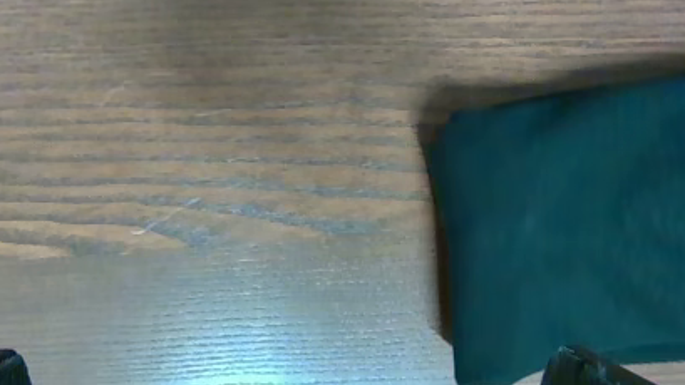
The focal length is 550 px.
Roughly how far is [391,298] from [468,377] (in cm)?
5.4

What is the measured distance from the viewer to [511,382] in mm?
282

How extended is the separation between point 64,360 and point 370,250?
0.170 m

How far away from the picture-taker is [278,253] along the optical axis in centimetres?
28.6

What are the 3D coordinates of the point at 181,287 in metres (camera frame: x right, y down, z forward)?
(-0.084, 0.050, 0.279)

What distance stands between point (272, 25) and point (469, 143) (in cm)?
12.1

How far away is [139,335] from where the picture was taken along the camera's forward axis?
0.275 m

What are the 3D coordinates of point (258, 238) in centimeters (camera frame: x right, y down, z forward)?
(-4.5, 2.4, 28.5)

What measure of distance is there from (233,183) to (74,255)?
9.1 centimetres

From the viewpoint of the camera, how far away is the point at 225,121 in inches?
11.21

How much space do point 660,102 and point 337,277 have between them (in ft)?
0.623

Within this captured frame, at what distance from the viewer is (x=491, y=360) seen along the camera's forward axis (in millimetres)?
280

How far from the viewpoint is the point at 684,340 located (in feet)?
0.979

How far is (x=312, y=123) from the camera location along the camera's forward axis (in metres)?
0.290

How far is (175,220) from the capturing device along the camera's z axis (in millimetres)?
280

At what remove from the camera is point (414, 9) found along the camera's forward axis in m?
0.300

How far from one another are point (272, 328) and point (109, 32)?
18.0cm

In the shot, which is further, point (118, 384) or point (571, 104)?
point (571, 104)

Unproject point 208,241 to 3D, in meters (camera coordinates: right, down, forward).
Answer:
(-0.071, 0.026, 0.281)

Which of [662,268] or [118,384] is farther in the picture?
[662,268]
